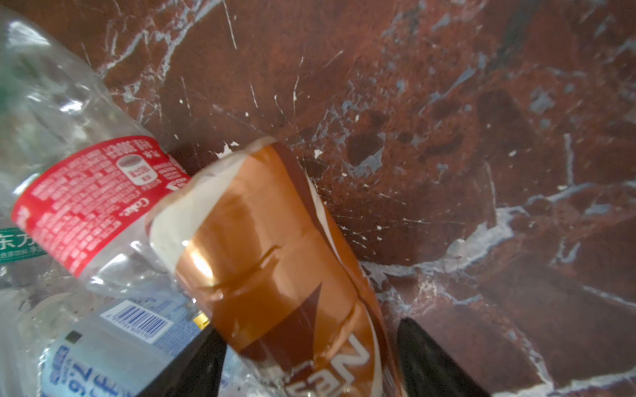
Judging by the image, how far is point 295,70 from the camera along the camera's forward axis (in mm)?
108

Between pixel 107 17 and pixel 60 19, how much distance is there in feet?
0.114

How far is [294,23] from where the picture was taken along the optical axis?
105 millimetres

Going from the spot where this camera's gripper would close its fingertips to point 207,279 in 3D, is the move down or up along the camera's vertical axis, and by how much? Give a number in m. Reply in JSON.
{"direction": "up", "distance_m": 0.030}

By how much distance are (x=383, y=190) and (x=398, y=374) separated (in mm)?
79

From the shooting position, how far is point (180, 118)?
0.417 feet

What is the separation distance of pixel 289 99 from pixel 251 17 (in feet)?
0.132

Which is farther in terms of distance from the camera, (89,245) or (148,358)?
(148,358)

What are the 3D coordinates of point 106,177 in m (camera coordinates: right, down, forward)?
(-0.079, -0.009, 0.086)

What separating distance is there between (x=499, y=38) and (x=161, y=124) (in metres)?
0.168

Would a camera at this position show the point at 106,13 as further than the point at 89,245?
Yes

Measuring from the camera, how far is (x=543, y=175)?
94mm

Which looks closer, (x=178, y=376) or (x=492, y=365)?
(x=178, y=376)

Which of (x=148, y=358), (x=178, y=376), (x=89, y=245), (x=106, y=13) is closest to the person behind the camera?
(x=178, y=376)

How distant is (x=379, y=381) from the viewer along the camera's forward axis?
0.269 feet

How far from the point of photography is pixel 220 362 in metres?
0.088

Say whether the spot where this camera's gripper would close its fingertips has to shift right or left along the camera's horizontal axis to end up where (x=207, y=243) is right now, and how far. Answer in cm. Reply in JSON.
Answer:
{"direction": "left", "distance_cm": 2.6}

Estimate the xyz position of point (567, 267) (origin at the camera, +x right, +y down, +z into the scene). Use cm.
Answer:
(11.3, 2.7, 9.8)

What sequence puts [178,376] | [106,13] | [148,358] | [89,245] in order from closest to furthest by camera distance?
[178,376], [89,245], [148,358], [106,13]

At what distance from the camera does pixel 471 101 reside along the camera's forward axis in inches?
3.73

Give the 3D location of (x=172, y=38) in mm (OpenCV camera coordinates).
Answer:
(-73, -81, 119)

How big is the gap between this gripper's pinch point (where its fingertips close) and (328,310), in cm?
3.1

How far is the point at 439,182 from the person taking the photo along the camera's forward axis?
0.103 meters

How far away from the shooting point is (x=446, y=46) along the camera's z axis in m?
0.093

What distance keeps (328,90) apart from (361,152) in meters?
0.032

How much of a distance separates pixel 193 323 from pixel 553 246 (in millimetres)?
182

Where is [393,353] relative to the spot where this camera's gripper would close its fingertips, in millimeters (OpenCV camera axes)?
(47, 27, 27)
